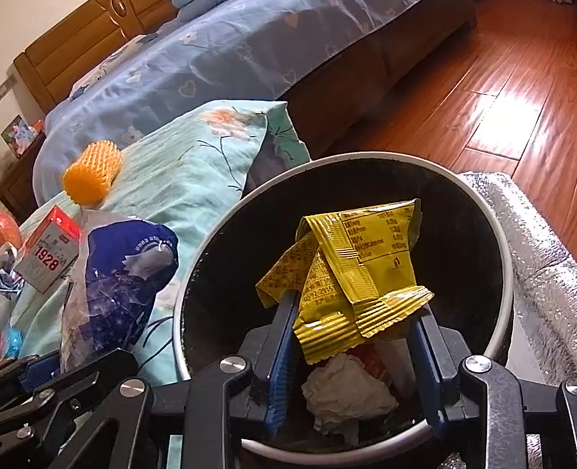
- quick q: pixel (x=116, y=70) farther from cam than the folded yellow wrapper at (x=356, y=267)?
a. Yes
b. No
- a
- How far off is pixel (x=83, y=52) from whoever took this picture?
a. 74.9 inches
b. 37.8 inches
c. 19.0 inches
- a
- Measure how much further back pixel (x=558, y=27) is relative to pixel (x=335, y=3).
a. 6.1 inches
b. 10.7 inches
c. 18.9 inches
- b
- What's the length of the vector from pixel (x=483, y=70) to the folded yellow wrapper at (x=356, y=267)?
a. 50.5 inches
b. 29.6 inches
- a
- For this image, determine the depth of pixel (x=483, y=70).
a. 9.8 inches
b. 4.9 inches
c. 39.7 inches
d. 19.7 inches
- c
